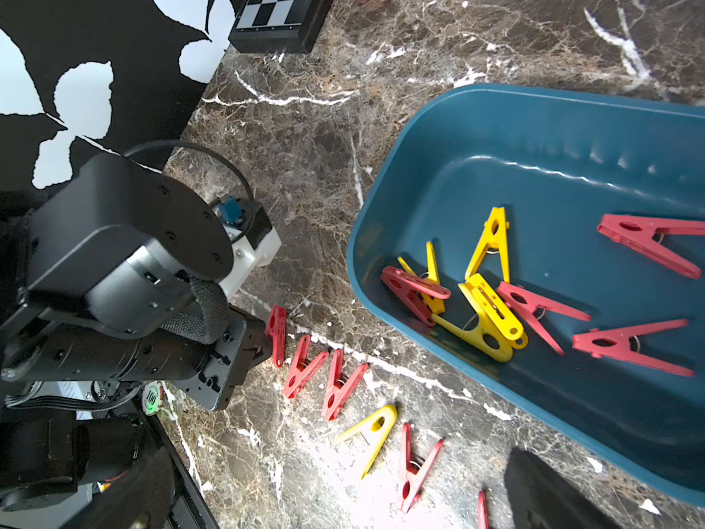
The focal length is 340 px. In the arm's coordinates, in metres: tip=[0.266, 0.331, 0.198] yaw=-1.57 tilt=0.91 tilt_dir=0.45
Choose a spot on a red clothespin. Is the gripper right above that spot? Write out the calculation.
Red clothespin: at (631, 230)
Where the gripper would land: (459, 424)
Error right in the picture ≈ 0.122 m
Error up in the picture ≈ 0.113 m
Picture right, in the arm's axes = (cos(yaw), sin(yaw)) = (cos(-1.57), sin(-1.57)) = (0.001, -1.000)
Picture up, in the arm's axes = (-sin(yaw), cos(yaw)) = (1.000, 0.001)
Move = error right × picture right + error up × picture up = 0.122 × (0.001, -1.000) + 0.113 × (1.000, 0.001) = (0.113, -0.122) m
Goal = tip + move = (0.266, 0.331) + (0.113, -0.122) = (0.379, 0.209) m
Distance to move = √(0.113² + (-0.122)²) = 0.166 m
Lined up (within 0.02 m)? 0.166 ≥ 0.02, so no
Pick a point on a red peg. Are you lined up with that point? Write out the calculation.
Red peg: at (341, 388)
Where the gripper would land: (459, 424)
Error right in the picture ≈ -0.091 m
Error up in the picture ≈ 0.023 m
Picture right, in the arm's axes = (cos(yaw), sin(yaw)) = (cos(-1.57), sin(-1.57)) = (0.001, -1.000)
Picture up, in the arm's axes = (-sin(yaw), cos(yaw)) = (1.000, 0.001)
Move = error right × picture right + error up × picture up = -0.091 × (0.001, -1.000) + 0.023 × (1.000, 0.001) = (0.023, 0.091) m
Goal = tip + move = (0.266, 0.331) + (0.023, 0.091) = (0.289, 0.422) m
Distance to move = √(0.023² + 0.091²) = 0.094 m
Lined up (within 0.02 m)? 0.094 ≥ 0.02, so no
